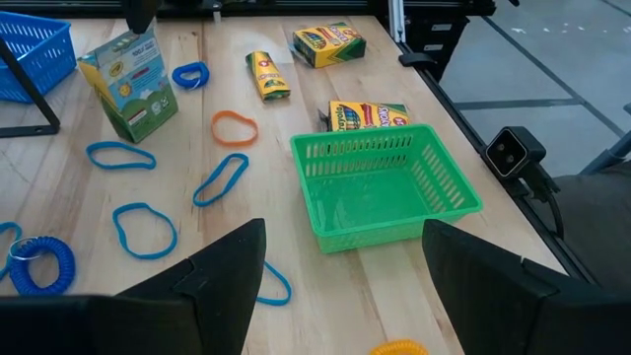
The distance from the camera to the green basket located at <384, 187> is 35.0 cm.
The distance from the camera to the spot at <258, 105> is 42.5 cm.
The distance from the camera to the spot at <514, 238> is 32.6 cm.
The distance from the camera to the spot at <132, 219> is 30.0 cm.
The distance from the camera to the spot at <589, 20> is 291.2 cm.
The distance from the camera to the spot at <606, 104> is 205.1 cm.
